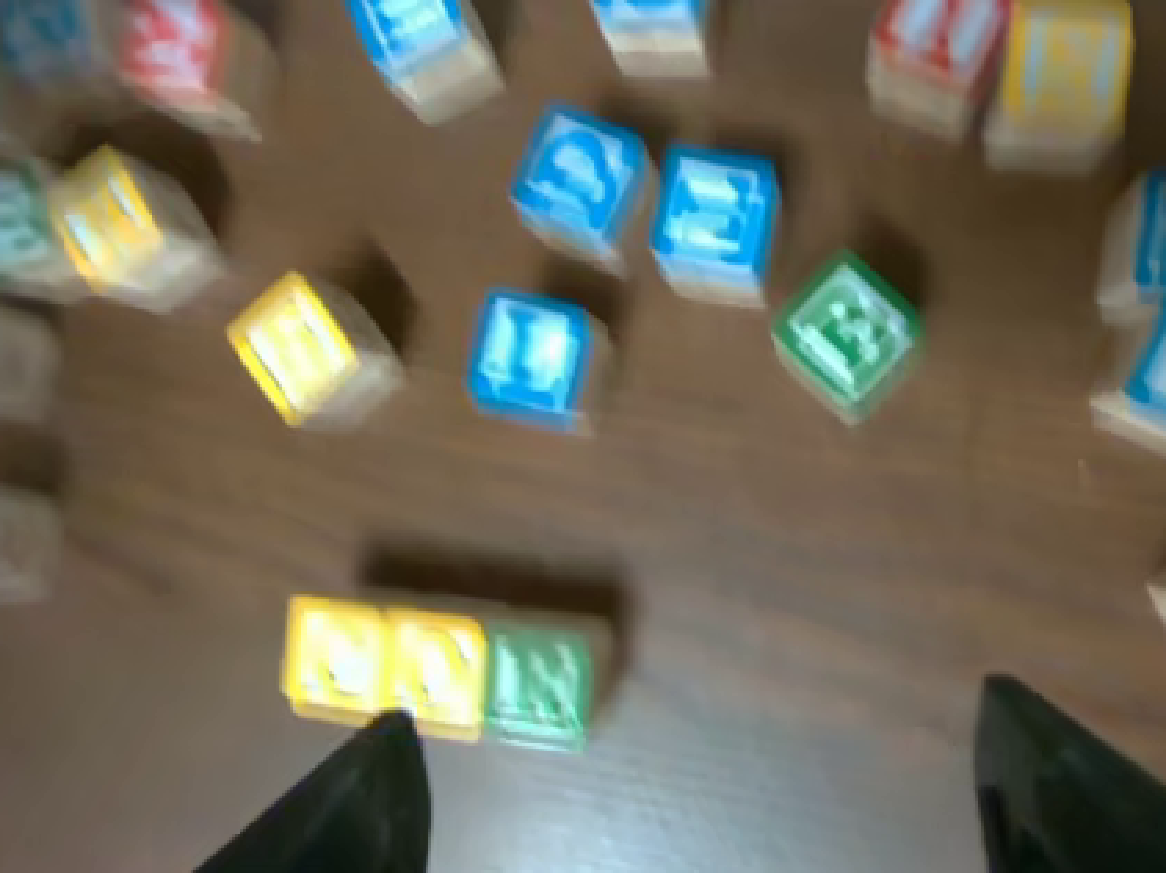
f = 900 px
Prompt: After a horizontal flip of the picture, which one should I tell a viewer is the rightmost, the yellow-faced cube seen at (440, 639) or the red-lettered cube seen at (200, 64)?
Response: the red-lettered cube

Prompt: If the yellow-faced cube seen at (440, 639) stays put and the red-lettered cube seen at (200, 64) is nudged sideways toward it, is the red-lettered cube seen at (200, 64) nudged left or right?
Response: right

Prompt: Trimming the image upward from its lower edge, which of the yellow block seen at (291, 346) or the yellow-faced cube seen at (440, 639) is the last to be trimmed off?
Response: the yellow block

